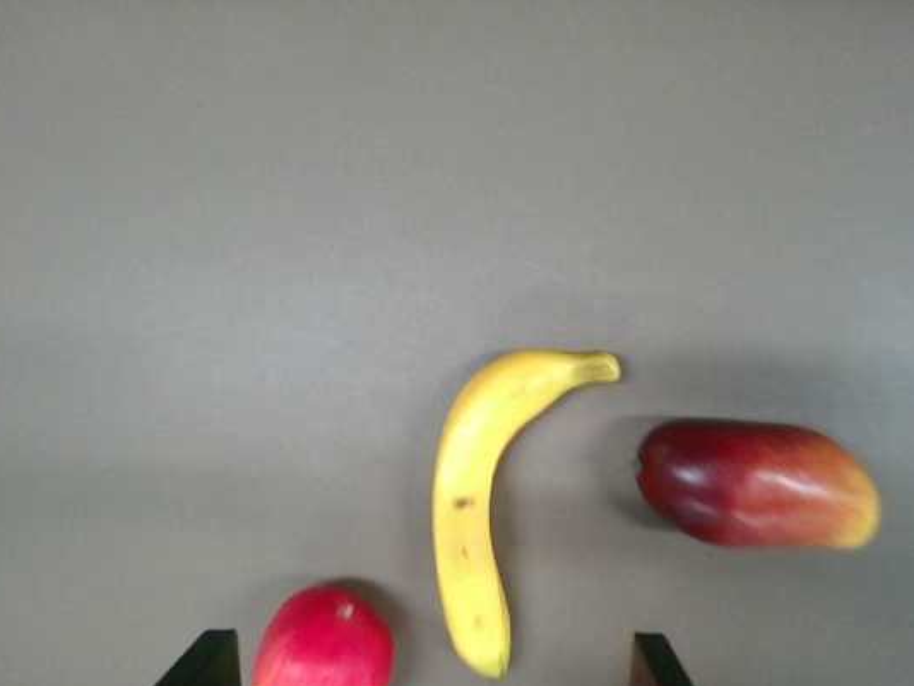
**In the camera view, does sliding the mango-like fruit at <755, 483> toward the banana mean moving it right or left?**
left

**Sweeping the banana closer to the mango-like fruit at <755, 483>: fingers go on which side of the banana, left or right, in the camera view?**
left

